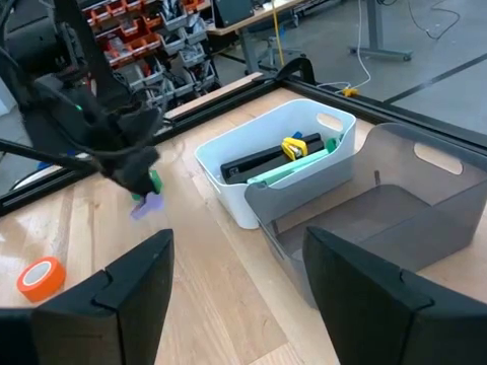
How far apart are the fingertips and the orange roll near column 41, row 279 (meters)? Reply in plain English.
Straight-line range from the fingertips to the orange roll near column 41, row 279: 0.440m.

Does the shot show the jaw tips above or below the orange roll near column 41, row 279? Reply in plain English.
The jaw tips appear above the orange roll near column 41, row 279 in the shot.

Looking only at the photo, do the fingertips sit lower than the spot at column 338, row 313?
No.

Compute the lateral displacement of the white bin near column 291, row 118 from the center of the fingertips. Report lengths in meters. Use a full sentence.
I need to move sideways to line up with the white bin near column 291, row 118, and the move is 0.122m to the right.

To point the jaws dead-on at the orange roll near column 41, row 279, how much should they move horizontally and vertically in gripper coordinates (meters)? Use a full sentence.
The alignment correction needed for the orange roll near column 41, row 279 in the tool frame is 0.243m to the left and 0.229m down.

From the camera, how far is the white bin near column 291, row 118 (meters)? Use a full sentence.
From the lens, the white bin near column 291, row 118 is about 0.515m away.

